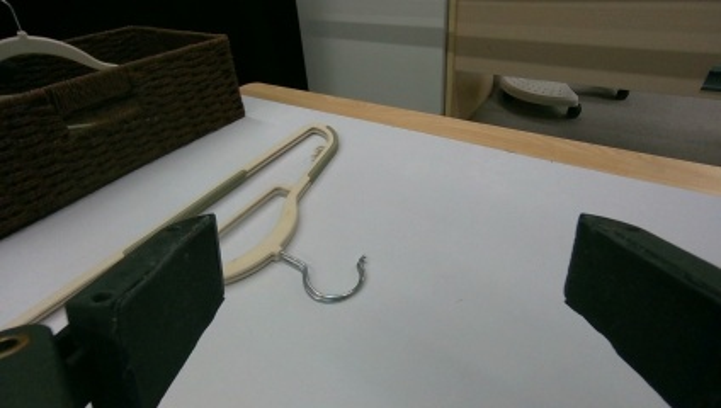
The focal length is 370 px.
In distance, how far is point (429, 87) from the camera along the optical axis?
154.5cm

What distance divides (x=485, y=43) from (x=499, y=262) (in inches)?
51.55

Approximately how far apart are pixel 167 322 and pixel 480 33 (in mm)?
1529

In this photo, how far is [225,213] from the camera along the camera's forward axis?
379 millimetres

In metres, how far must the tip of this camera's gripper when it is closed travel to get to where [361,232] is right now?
0.226

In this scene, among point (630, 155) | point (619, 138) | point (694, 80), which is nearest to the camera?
point (630, 155)

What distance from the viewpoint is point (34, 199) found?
1.266 ft

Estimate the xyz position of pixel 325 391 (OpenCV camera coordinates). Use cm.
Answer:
(-2.1, 11.4, 22.4)

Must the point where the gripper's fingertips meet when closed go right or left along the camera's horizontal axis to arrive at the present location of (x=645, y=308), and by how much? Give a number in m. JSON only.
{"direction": "right", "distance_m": 0.047}

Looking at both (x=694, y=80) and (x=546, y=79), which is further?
(x=546, y=79)

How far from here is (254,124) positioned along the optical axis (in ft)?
1.785

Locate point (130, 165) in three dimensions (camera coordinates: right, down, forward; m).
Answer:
(-0.286, -0.047, 0.458)

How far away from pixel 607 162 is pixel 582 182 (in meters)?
0.084

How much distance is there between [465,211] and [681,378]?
28.1cm

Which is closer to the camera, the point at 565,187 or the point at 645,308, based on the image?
the point at 645,308

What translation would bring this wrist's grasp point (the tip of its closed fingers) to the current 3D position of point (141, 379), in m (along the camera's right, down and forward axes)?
(-0.046, 0.024, -0.050)

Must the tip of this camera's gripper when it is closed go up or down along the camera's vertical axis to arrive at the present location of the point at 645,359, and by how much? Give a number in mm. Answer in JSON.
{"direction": "down", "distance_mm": 25}

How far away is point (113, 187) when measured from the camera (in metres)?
0.440

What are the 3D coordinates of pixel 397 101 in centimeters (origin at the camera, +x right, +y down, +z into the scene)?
(16.7, -46.1, 166.1)

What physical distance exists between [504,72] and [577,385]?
1.387m

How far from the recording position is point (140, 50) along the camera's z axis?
642mm

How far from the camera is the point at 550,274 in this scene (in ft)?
0.908

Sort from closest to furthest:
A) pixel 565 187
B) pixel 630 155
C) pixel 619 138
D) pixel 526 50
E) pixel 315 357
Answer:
pixel 315 357, pixel 565 187, pixel 630 155, pixel 526 50, pixel 619 138

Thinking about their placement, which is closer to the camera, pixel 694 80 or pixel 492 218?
pixel 492 218

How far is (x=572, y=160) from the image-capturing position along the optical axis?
1.389 ft

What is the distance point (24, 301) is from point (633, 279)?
411mm

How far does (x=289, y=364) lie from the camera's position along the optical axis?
24.1cm
